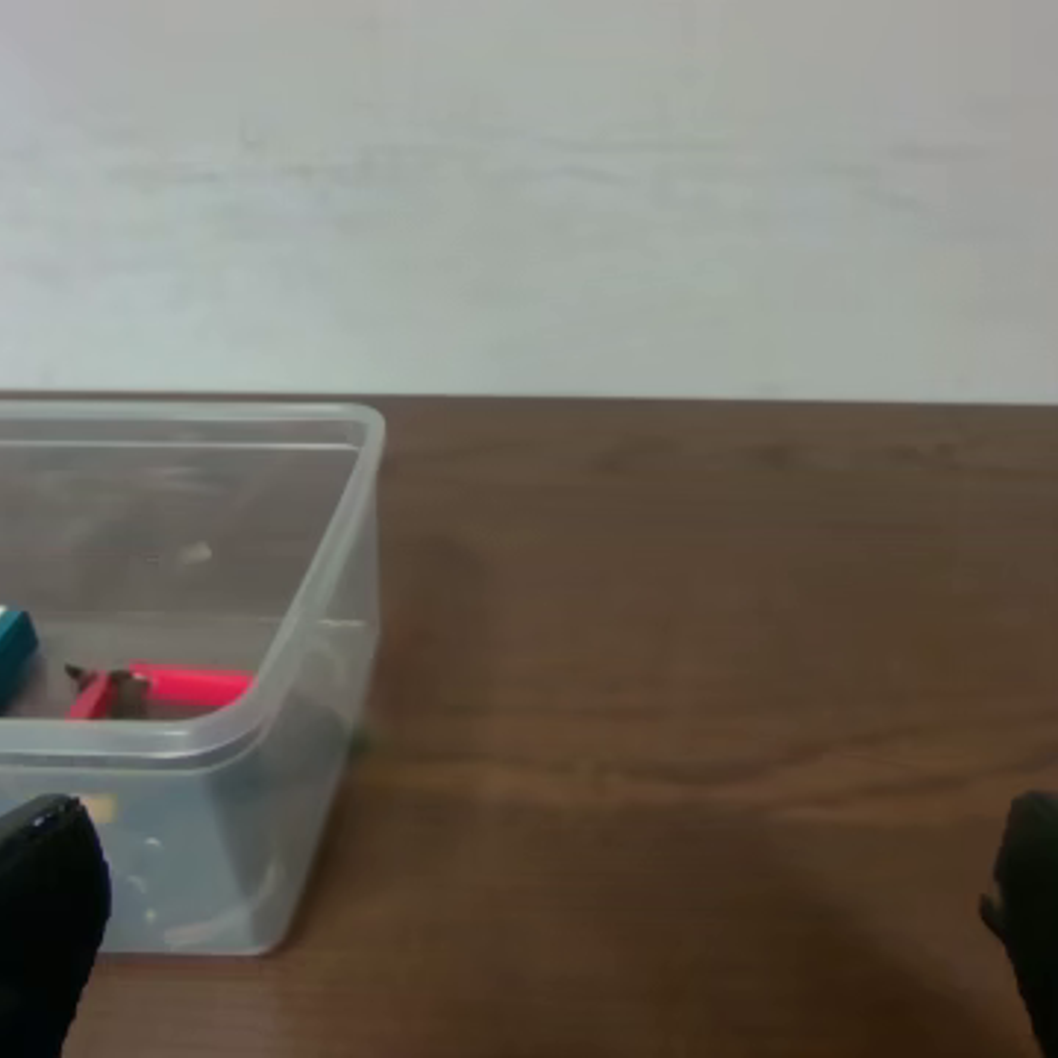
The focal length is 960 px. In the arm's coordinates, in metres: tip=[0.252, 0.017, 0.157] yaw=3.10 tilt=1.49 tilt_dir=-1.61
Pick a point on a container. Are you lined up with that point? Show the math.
Container: pixel (166, 524)
Where the gripper would land if lowered vertically: below the picture
Error right in the picture ≈ -0.164 m
Error up in the picture ≈ 0.288 m
Picture right, in the arm's axes = (cos(yaw), sin(yaw)) = (cos(3.10), sin(3.10)) = (-0.999, 0.042)
Picture up, in the arm's axes = (-sin(yaw), cos(yaw)) = (-0.042, -0.999)
Move = error right × picture right + error up × picture up = -0.164 × (-0.999, 0.042) + 0.288 × (-0.042, -0.999) = (0.152, -0.295) m
Target = tip + move = (0.252, 0.017) + (0.152, -0.295) = (0.404, -0.278) m
Distance to move = √(0.152² + (-0.295)²) = 0.332 m
Lined up (within 0.02 m)? 0.332 ≥ 0.02, so no
